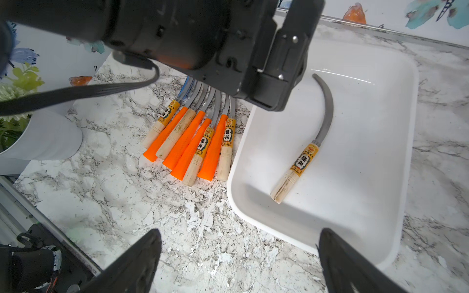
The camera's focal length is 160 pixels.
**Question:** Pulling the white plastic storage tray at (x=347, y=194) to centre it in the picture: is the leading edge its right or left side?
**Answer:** left

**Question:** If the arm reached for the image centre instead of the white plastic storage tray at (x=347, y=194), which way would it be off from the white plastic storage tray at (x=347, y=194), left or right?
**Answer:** left

